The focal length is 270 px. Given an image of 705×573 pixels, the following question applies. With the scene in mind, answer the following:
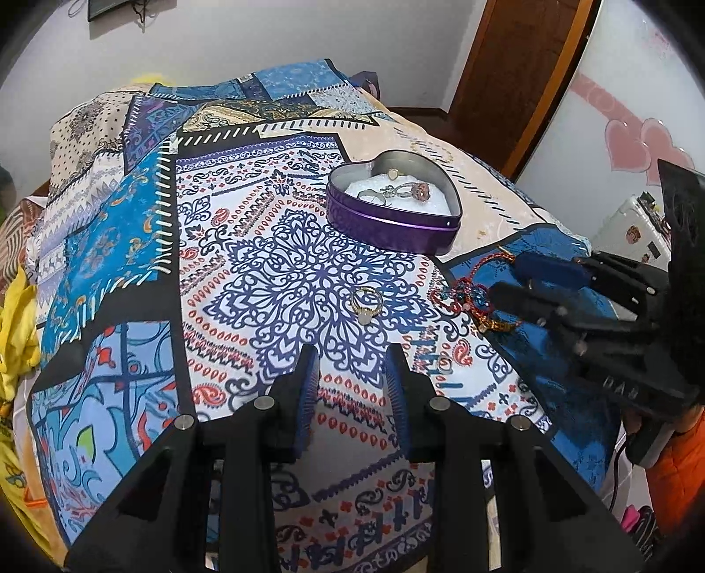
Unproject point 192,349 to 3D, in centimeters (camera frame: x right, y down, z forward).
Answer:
(-7.9, 3.2, 11.4)

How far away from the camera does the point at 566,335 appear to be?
0.313 ft

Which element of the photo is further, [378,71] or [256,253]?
[378,71]

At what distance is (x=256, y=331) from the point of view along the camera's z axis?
0.441 feet

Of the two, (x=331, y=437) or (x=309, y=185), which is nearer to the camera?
(x=331, y=437)

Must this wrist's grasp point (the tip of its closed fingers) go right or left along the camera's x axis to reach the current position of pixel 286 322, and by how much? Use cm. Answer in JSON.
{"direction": "left", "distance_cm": 3.5}

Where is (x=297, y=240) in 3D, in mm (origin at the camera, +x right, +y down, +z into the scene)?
(-39, -30, 183)

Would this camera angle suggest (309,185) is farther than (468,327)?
Yes

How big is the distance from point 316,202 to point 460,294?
5.10 inches

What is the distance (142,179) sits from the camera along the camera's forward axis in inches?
6.55

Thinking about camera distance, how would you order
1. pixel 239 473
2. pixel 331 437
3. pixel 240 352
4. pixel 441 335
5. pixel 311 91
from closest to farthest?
pixel 239 473, pixel 331 437, pixel 240 352, pixel 441 335, pixel 311 91

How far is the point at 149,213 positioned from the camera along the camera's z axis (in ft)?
0.541

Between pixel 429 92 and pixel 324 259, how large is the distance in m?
2.131

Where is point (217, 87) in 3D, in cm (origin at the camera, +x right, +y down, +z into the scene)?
(-36.9, -53.9, 52.4)

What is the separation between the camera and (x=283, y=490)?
7.6cm

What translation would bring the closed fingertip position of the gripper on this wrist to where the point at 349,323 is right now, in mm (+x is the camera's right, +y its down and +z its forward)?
(-2, -13, 20)

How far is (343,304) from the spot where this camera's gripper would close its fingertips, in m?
0.036

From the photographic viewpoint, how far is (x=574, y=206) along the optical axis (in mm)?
813

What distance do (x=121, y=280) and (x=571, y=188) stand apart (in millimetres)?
1301

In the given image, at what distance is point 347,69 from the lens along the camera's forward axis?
1.207 m

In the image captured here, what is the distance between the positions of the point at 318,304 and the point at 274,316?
2.6 cm

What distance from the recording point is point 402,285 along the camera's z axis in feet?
0.560

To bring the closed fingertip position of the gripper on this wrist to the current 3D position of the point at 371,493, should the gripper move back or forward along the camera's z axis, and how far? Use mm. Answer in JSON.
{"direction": "back", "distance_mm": 44}

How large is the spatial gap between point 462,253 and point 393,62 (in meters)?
1.774

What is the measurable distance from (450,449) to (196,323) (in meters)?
0.129

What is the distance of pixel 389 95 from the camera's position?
1515 millimetres

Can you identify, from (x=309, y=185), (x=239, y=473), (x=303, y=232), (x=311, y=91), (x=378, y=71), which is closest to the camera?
(x=239, y=473)
